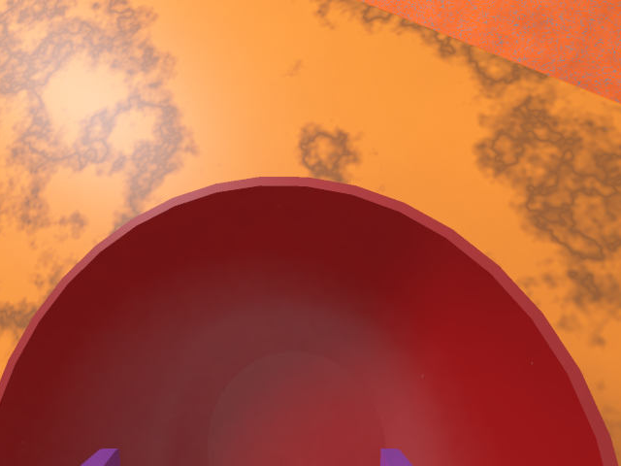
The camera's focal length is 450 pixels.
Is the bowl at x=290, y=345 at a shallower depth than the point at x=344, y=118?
Yes.
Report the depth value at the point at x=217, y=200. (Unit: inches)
5.5 in.
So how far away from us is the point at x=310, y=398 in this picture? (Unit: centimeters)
17.1 cm.
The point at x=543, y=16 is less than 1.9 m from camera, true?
Yes.
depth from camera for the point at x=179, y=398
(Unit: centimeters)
17.4 cm.
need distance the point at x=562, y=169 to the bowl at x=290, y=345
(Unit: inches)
5.1 in.
